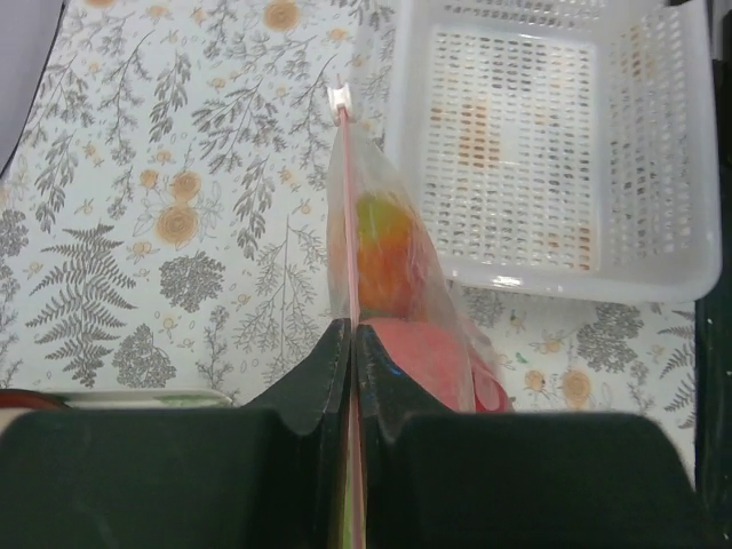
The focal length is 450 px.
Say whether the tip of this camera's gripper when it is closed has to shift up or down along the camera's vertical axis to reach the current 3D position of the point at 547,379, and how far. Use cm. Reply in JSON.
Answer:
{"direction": "down", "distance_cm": 7.7}

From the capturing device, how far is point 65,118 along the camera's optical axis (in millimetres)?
460

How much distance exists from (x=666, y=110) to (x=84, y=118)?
0.57 metres

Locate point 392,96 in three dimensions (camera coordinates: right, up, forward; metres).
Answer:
(0.029, 0.147, 0.361)

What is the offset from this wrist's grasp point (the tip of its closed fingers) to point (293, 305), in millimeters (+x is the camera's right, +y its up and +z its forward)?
(-59, -8, 278)

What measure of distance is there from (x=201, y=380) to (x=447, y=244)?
10.50 inches

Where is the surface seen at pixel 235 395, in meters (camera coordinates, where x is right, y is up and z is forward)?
(-0.111, -0.106, 0.408)

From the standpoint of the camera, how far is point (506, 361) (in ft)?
1.39

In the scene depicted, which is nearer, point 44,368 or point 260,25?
point 44,368

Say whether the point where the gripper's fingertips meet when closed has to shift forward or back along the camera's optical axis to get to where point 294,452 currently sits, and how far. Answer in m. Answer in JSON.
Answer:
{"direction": "back", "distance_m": 0.107}

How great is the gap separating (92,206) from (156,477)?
0.49 meters

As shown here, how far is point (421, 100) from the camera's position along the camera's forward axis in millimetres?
478

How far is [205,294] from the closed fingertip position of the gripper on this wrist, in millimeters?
312

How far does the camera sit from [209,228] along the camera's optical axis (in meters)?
0.44

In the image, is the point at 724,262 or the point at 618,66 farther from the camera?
the point at 618,66

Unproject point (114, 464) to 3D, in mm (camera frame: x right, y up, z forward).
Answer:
(-17, -13, 30)

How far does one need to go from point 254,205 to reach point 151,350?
16.9cm

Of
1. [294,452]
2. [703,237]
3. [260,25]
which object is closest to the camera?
[294,452]

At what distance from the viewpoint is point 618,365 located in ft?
1.40

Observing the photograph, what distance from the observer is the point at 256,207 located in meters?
0.45

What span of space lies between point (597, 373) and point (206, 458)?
46.7 cm

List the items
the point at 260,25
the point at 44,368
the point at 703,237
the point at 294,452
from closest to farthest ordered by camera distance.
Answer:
the point at 294,452 < the point at 703,237 < the point at 44,368 < the point at 260,25

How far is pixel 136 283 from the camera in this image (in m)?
0.43

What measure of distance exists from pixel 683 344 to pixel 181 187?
519 mm

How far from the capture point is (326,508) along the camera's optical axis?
0.203 ft

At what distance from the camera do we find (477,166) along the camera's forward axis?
46.7cm

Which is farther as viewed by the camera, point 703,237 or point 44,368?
point 44,368
